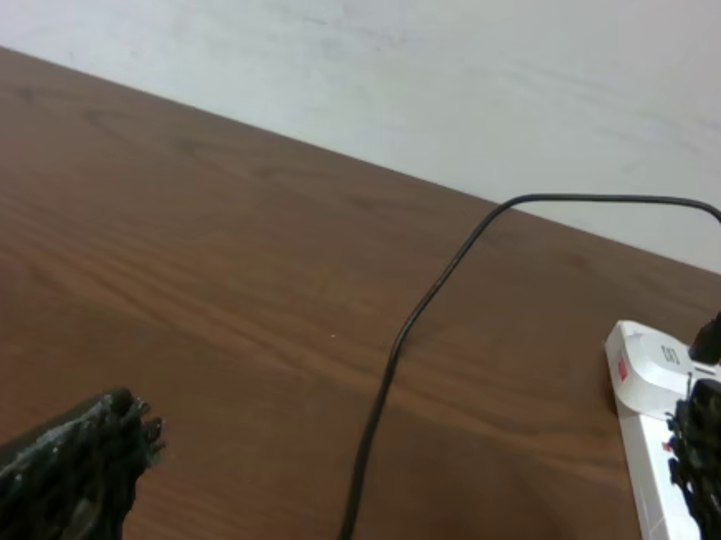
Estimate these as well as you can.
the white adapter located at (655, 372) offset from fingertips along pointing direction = 188 mm
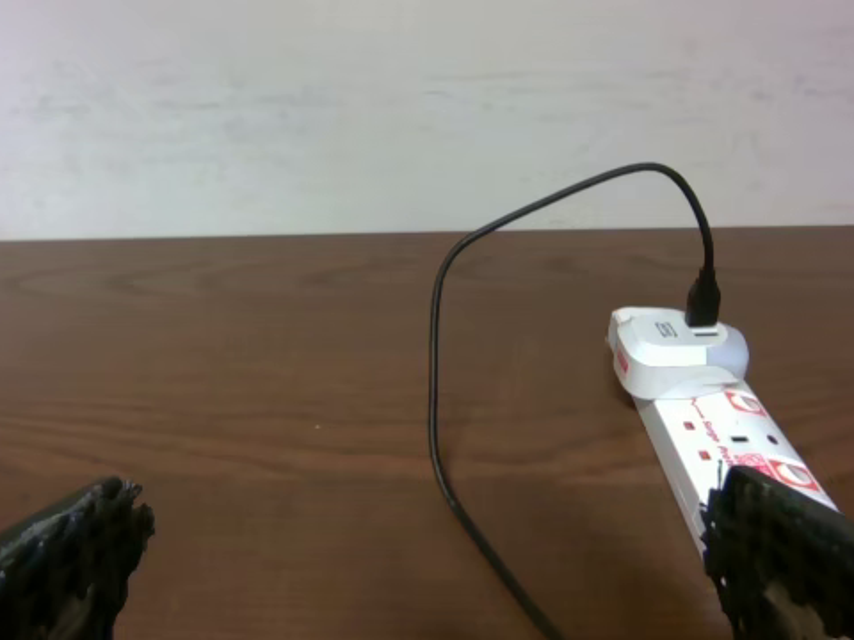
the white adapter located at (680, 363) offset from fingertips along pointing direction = 208 mm
